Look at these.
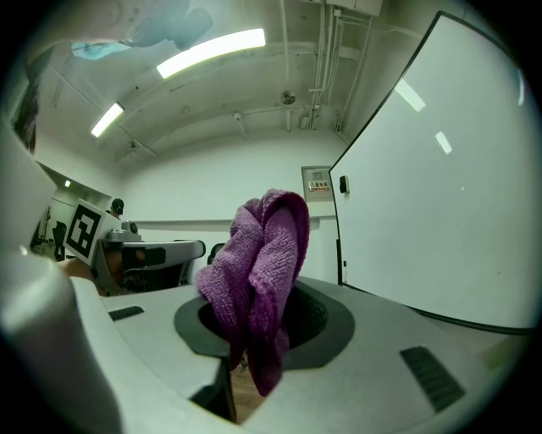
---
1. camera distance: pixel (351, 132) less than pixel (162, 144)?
Yep.
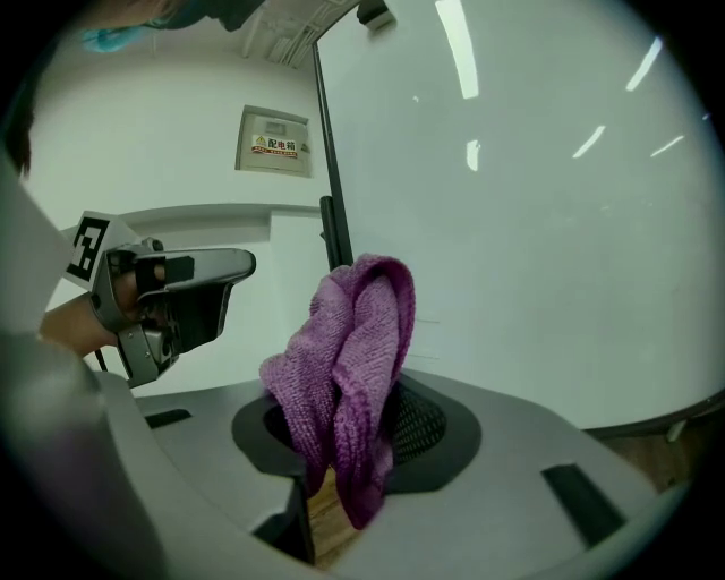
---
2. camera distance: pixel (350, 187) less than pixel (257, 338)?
Yep.
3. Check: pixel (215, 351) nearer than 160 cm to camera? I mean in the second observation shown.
Yep.
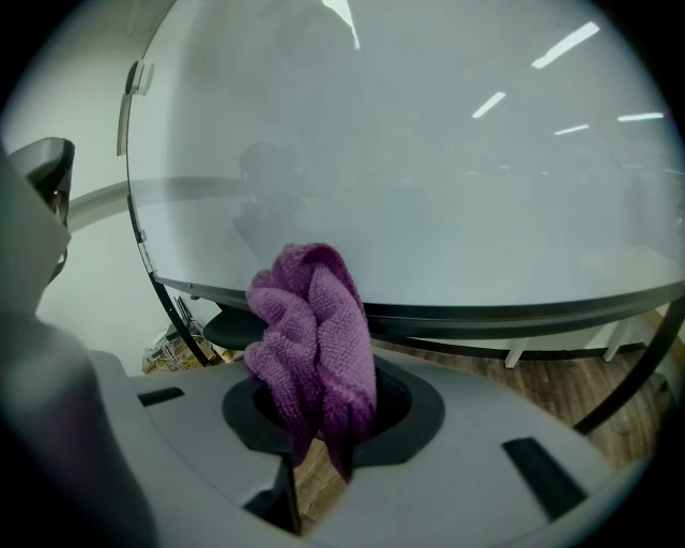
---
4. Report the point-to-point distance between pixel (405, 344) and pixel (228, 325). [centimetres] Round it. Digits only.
100
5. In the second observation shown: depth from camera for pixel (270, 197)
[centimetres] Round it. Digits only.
80
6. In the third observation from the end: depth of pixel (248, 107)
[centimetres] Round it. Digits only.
163
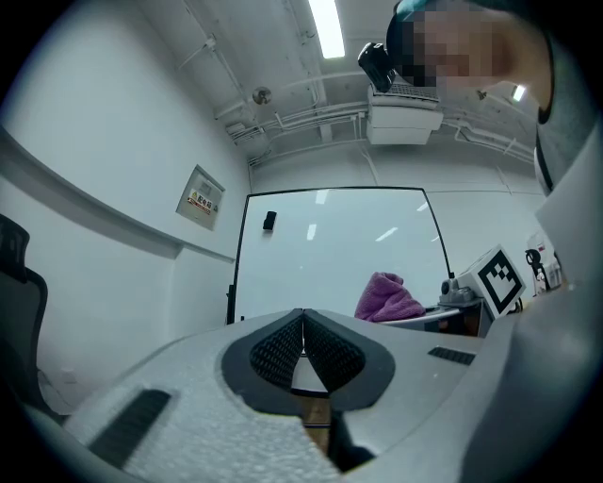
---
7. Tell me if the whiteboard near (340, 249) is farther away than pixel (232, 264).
Nope.
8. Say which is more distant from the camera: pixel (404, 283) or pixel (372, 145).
pixel (372, 145)
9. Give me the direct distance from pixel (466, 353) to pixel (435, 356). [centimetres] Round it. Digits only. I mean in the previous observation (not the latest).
18
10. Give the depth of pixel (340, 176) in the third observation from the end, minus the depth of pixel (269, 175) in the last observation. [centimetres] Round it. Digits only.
-178
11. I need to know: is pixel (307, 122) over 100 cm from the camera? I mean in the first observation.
Yep.
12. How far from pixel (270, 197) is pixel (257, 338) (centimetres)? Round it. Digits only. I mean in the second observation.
78
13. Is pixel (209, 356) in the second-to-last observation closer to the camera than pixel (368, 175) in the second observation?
Nope.
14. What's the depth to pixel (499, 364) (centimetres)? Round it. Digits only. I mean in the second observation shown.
13
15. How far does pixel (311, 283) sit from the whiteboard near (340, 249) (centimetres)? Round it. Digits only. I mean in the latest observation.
23
